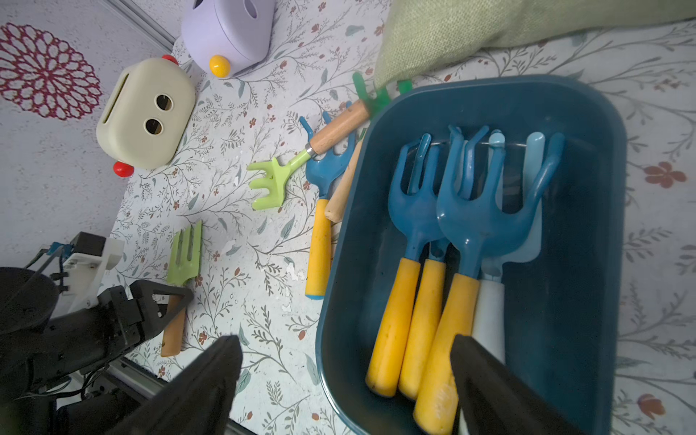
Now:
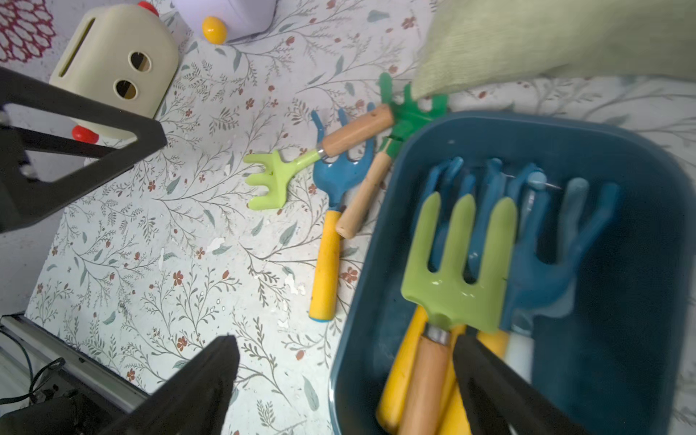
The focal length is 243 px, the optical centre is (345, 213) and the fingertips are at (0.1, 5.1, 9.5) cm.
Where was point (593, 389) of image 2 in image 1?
[565, 328]
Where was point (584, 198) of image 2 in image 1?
[541, 150]
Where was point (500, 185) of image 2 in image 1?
[460, 148]
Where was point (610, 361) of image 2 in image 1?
[573, 293]
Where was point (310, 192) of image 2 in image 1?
[304, 188]
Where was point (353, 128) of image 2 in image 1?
[335, 125]
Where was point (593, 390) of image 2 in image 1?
[564, 329]
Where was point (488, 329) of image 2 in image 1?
[460, 279]
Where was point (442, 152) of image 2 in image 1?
[409, 131]
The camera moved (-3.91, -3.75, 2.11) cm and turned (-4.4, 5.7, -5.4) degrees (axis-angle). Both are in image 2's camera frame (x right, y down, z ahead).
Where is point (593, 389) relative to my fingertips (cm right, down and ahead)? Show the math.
Match in image 1: (565, 328)
Lens distortion: small
With the camera's turn undone = (565, 328) rotated by (4.4, -5.7, 5.4) degrees = (509, 315)
Disparity in x = 509 - 593 = -84 px
Pixels from centre = 509 - 345 = 164 px
Depth = (focal length · move right - pixels from centre · move ahead) / disparity = (243 · (-3.91) - 164 · 2.11) / (-84) = (-950.13 - 346.04) / (-84) = -1296.17 / (-84) = 15.4 cm
Right of the camera ≈ 15.8 cm
Down from the camera ≈ 10.4 cm
From the fingertips = (right, down, depth) - fingertips = (15.8, 10.4, 15.4) - (0.1, 5.1, 9.5) = (15.7, 5.3, 5.9) cm
If I closed now, would that point be between the fingertips? no
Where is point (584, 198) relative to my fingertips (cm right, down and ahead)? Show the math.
Match in image 1: (541, 150)
Lens distortion: small
With the camera's turn undone = (541, 150) rotated by (4.4, -5.7, 5.4) degrees = (513, 152)
Disparity in x = 513 - 584 = -71 px
Pixels from centre = 513 - 345 = 168 px
Depth = (focal length · move right - pixels from centre · move ahead) / disparity = (243 · (-3.91) - 168 · 2.11) / (-71) = (-950.13 - 354.48) / (-71) = -1304.61 / (-71) = 18.4 cm
Right of the camera ≈ 18.2 cm
Down from the camera ≈ -1.0 cm
From the fingertips = (right, down, depth) - fingertips = (18.2, -1.0, 18.4) - (0.1, 5.1, 9.5) = (18.1, -6.1, 8.9) cm
If I closed now, would that point be between the fingertips? no
